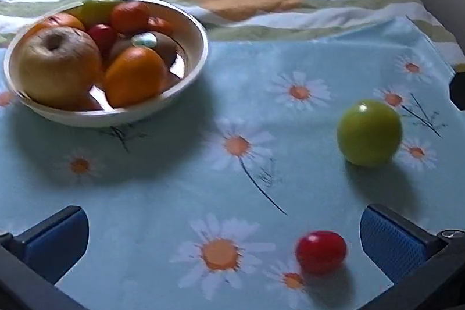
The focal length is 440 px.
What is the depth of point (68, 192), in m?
0.312
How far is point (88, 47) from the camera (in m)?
0.344
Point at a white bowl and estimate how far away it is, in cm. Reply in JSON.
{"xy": [190, 37], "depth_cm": 43.8}
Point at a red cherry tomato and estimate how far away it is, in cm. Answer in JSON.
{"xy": [106, 32], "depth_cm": 40.6}
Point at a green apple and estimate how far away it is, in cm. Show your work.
Pixel: (371, 126)
Endpoints: (350, 162), (387, 106)
Apparent size = √((387 - 350)² + (162 - 106)²) = 67 px
Physical size ≈ 5.4 cm
Depth = focal length × physical size / apparent size = 440 × 5.4 / 67 = 35.5 cm
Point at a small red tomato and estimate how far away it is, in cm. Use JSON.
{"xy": [322, 250], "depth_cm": 26.4}
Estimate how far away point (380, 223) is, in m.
0.127
